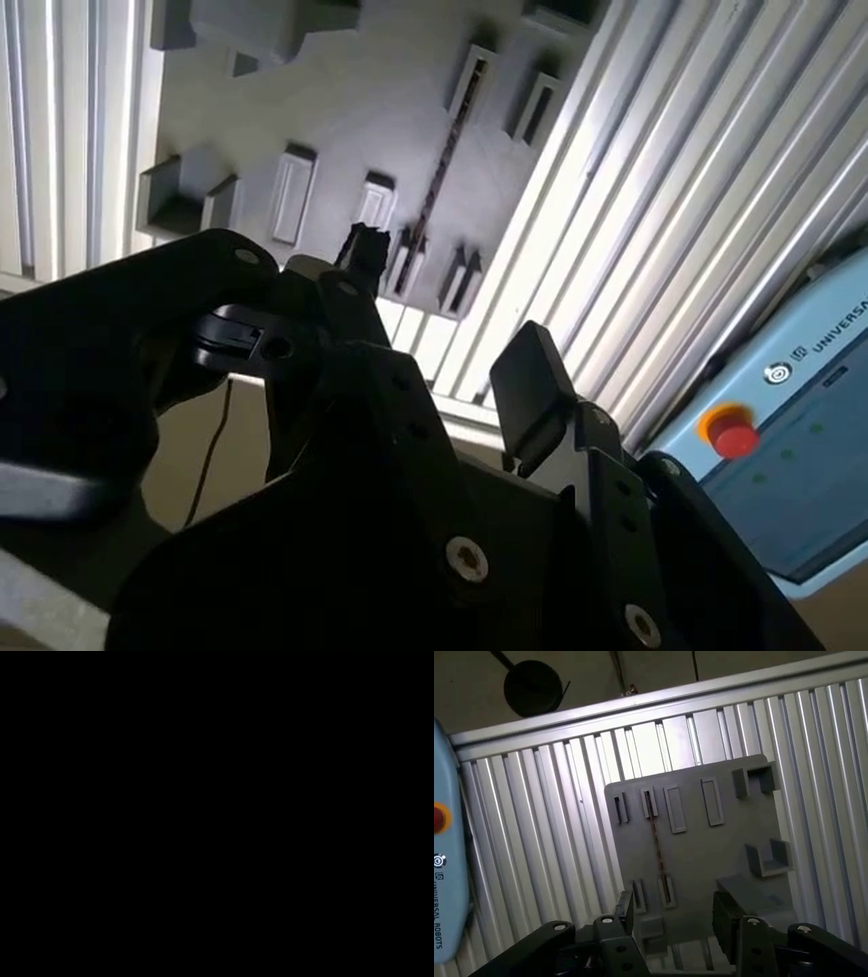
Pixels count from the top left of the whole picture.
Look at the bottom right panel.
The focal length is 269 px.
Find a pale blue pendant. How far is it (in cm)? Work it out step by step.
Pixel: (444, 874)
Endpoints: (451, 747), (451, 957)
Span in pixels = 957 - 747 = 210 px
Real span ≈ 24.8 cm
Distance = focal length * real span / span in pixels = 269 * 24.8 / 210 = 31.8 cm
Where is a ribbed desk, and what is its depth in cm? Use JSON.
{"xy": [536, 842], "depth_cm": 34.0}
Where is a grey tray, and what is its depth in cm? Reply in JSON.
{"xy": [705, 854], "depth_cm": 33.5}
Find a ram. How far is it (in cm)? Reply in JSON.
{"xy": [655, 843], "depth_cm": 33.2}
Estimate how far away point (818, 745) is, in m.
0.338
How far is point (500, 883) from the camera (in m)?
0.341
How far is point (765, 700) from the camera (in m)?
0.336
